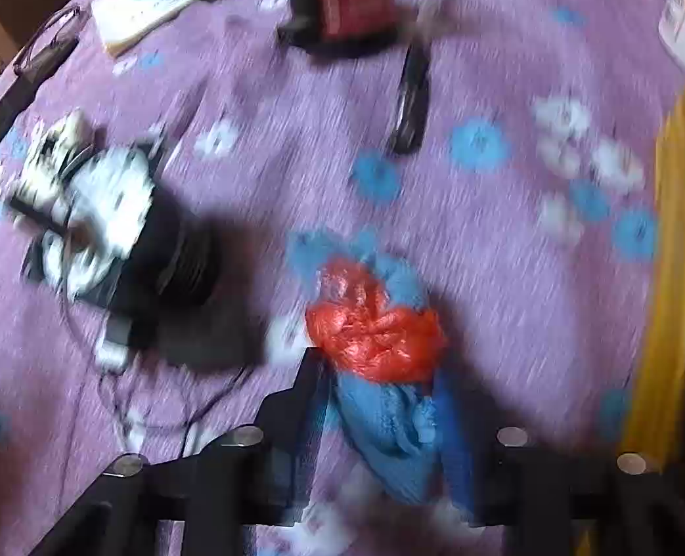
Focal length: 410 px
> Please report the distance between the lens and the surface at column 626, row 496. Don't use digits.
Fifty-three millimetres
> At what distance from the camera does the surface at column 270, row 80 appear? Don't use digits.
One hundred ninety-five millimetres
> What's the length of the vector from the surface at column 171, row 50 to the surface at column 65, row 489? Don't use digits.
Two hundred seventy-eight millimetres
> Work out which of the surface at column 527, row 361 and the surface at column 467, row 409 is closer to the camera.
The surface at column 467, row 409
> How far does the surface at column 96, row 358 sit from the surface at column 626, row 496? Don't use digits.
One hundred ninety-eight millimetres
